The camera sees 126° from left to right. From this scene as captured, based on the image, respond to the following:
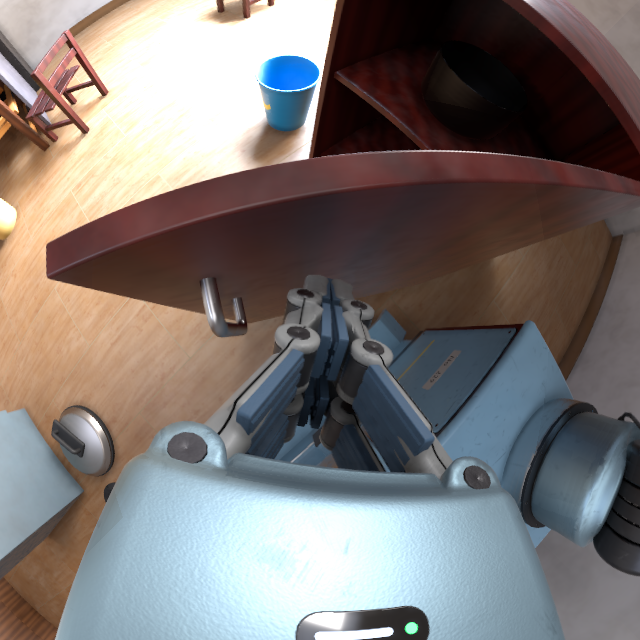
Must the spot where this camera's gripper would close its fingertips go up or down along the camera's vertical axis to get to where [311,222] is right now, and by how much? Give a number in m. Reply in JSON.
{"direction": "up", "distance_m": 0.052}

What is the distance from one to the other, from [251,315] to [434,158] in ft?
1.664

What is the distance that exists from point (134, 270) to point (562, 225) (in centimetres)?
43.4

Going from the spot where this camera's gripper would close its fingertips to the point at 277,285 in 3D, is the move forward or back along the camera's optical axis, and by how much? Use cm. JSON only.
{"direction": "forward", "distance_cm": 14.3}

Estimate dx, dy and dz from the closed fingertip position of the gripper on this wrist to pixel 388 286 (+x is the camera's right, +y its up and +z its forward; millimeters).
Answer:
(166, 87, 541)

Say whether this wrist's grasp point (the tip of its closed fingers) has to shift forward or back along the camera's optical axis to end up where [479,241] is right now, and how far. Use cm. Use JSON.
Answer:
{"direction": "forward", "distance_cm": 14.0}

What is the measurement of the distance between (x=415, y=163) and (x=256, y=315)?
1.748 feet

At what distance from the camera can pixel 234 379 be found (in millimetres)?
866

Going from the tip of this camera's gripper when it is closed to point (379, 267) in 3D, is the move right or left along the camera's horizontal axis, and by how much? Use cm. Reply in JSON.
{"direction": "right", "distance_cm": 7.0}

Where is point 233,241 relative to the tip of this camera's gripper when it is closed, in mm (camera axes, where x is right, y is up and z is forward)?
(-41, 43, -18)

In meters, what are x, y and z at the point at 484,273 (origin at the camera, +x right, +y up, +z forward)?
(0.627, 0.177, 0.982)

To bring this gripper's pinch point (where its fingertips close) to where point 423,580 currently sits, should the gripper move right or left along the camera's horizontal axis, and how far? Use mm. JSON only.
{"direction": "right", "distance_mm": 16}

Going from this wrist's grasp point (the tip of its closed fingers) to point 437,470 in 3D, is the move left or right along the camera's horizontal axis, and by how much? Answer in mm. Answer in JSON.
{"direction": "right", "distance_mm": 29}

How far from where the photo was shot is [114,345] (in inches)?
32.26

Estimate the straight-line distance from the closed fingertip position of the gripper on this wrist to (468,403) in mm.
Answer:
267

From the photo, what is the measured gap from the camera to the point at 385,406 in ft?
0.258

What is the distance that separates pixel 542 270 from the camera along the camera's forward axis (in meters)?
1.026

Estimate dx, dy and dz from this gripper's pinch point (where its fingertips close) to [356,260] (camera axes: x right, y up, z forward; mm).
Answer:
(33, 60, 109)

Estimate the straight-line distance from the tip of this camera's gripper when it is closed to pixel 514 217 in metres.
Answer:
0.192

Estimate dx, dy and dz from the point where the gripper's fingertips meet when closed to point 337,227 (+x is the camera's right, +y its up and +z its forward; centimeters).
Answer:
(0.9, 5.5, 0.1)
